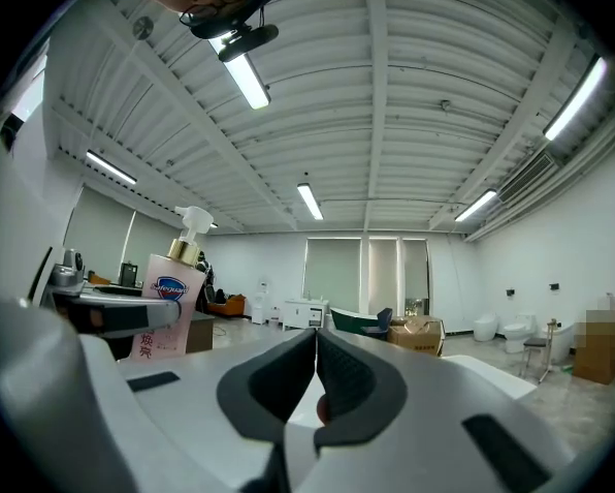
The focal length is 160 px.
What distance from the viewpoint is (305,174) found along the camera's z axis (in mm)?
2580

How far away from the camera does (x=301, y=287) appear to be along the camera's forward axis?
14.501ft

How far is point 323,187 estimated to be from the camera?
2929 millimetres

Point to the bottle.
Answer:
[171,272]

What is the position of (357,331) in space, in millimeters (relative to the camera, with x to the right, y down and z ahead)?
(1077, 1846, 3035)

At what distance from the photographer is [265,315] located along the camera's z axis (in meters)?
4.337

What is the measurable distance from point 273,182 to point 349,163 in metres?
1.445

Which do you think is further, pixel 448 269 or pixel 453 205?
pixel 448 269

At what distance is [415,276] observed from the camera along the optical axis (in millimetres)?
3743

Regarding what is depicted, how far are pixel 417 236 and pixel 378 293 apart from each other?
6.635 feet

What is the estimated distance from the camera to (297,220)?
14.841 ft

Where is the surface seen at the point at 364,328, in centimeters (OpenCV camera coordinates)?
(110.2, 158.5, 269.6)

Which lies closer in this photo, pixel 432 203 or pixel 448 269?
pixel 432 203

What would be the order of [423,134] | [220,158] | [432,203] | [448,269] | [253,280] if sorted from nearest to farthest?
[423,134] < [220,158] < [432,203] < [448,269] < [253,280]

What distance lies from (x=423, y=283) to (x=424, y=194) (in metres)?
2.496

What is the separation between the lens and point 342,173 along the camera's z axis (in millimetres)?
2480

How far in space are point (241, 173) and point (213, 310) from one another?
409.3 cm

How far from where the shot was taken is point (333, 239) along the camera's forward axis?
4626mm
